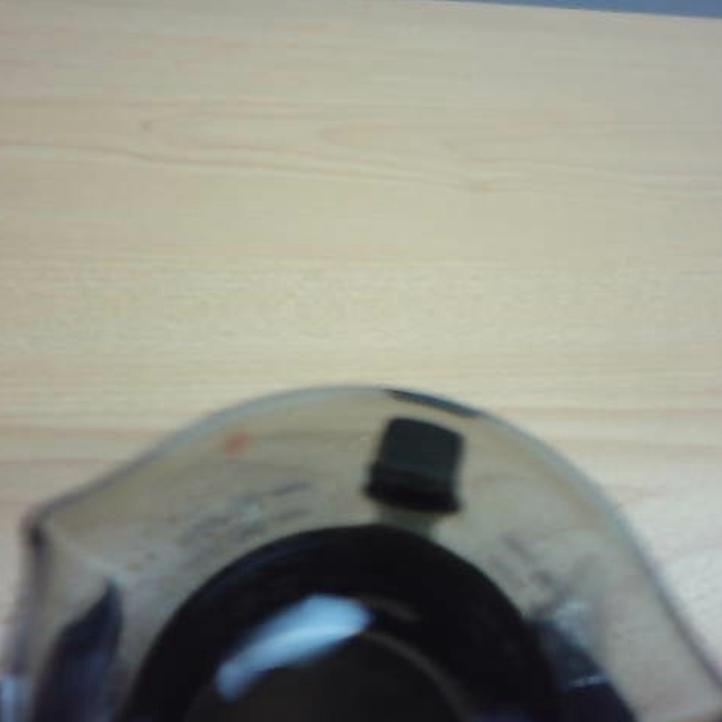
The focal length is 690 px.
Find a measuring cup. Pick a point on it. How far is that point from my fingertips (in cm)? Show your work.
Where the fingertips would meet: pixel (317, 634), depth: about 9.5 cm
Measuring cup: pixel (373, 586), depth: about 13.0 cm
Forward = object depth - fingertip depth = 13.0 - 9.5 = 3.5 cm
Right of the fingertips: about 0.7 cm
Down from the fingertips: about 0.5 cm
Total distance = sqrt(forward^2 + right^2 + down^2) = sqrt(3.5^2 + 0.7^2 + 0.5^2) = 3.6 cm
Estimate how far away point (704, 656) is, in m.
0.13
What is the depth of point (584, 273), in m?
0.21
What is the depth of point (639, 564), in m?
0.14
